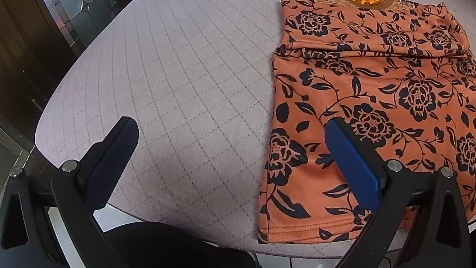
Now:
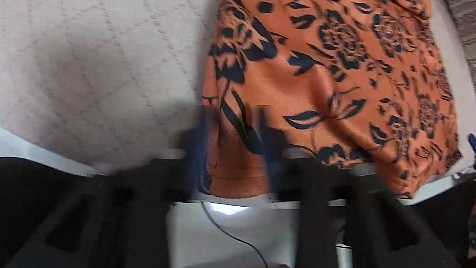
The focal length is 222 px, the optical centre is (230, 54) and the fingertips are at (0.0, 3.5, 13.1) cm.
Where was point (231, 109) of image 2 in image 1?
[276, 199]
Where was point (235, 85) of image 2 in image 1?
[279, 187]
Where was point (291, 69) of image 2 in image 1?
[318, 166]
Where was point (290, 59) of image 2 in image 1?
[317, 161]
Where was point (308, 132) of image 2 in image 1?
[344, 197]
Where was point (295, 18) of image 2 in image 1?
[327, 124]
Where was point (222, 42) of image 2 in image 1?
[271, 163]
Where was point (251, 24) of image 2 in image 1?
[289, 146]
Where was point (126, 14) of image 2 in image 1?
[215, 146]
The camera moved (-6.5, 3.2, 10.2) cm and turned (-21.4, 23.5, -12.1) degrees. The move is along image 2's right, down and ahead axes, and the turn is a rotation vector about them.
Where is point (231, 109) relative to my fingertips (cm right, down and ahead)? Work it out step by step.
Same point in image 1: (276, 199)
Lens distortion: too large to triangulate
Depth by eye ≈ 13.1 cm
Right of the camera = (x - centre x) · depth / focal length = (231 - 230) · 13.1 / 222 = 0.1 cm
Down from the camera = (y - centre y) · depth / focal length = (109 - 54) · 13.1 / 222 = 3.2 cm
From the fingertips = (right, down, depth) - fingertips = (0.1, 3.2, 13.1) - (0.0, 3.5, 13.1) = (0.1, -0.3, 0.0) cm
Is that point where the fingertips would close? yes
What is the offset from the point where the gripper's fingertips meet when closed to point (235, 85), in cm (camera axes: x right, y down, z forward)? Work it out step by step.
Same point in image 1: (279, 187)
Lens distortion: too large to triangulate
Depth by eye ≈ 13.8 cm
Right of the camera = (x - centre x) · depth / focal length = (235 - 230) · 13.8 / 222 = 0.3 cm
Down from the camera = (y - centre y) · depth / focal length = (85 - 54) · 13.8 / 222 = 1.9 cm
From the fingertips = (right, down, depth) - fingertips = (0.3, 1.9, 13.8) - (0.0, 3.5, 13.1) = (0.3, -1.6, 0.7) cm
Is that point where the fingertips would close? maybe
